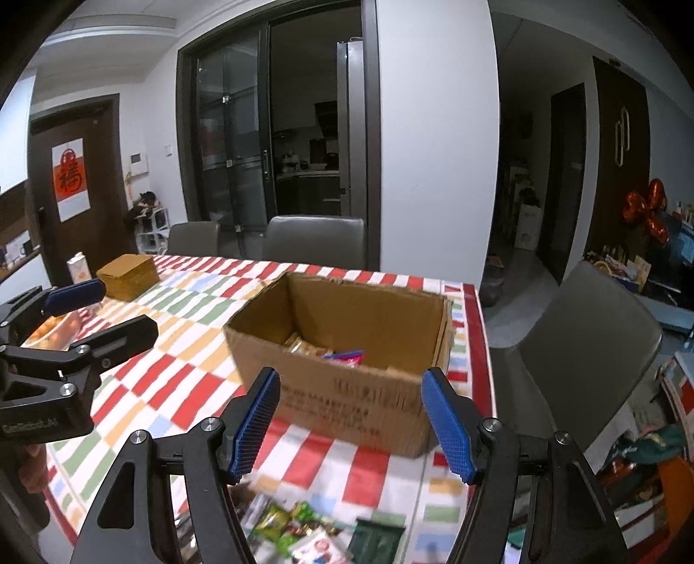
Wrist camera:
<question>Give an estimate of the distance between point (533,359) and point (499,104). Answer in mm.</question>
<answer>Around 1145 mm.</answer>
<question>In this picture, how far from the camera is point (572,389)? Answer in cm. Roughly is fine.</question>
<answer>Around 45 cm.</answer>
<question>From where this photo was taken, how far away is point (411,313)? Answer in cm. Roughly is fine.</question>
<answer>Around 33 cm.</answer>
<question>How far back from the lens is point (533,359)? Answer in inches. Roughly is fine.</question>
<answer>Around 26 in.</answer>
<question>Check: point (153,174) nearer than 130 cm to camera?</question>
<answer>Nope.</answer>
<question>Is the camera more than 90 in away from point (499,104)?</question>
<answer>Nope.</answer>
